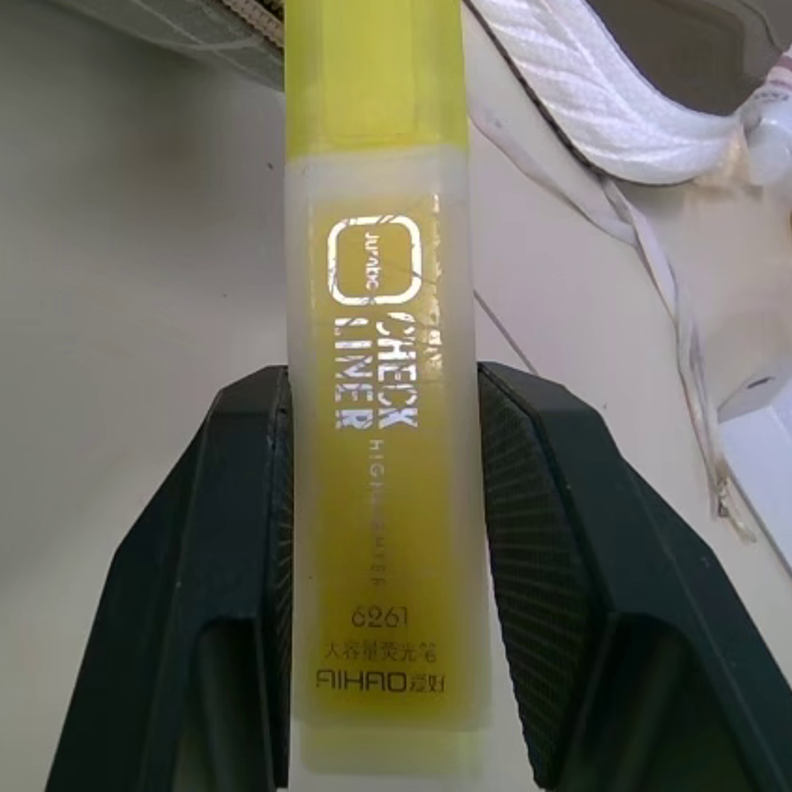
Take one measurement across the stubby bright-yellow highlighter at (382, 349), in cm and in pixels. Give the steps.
Actual size ≈ 2.3 cm
Endpoints: (289, 352), (475, 348)
Size in pixels = √((475 − 289)² + (352 − 348)²) = 186 px
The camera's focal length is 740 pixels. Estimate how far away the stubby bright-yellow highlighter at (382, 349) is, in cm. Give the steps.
Depth = focal length × actual size ÷ size in pixels = 740 × 2.3 ÷ 186 = 9.2 cm
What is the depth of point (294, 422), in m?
0.09
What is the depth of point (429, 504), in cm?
8.6
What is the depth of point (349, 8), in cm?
9.7
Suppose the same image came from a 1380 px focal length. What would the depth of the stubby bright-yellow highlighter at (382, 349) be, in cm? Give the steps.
Depth = focal length × actual size ÷ size in pixels = 1380 × 2.3 ÷ 186 = 17.1 cm
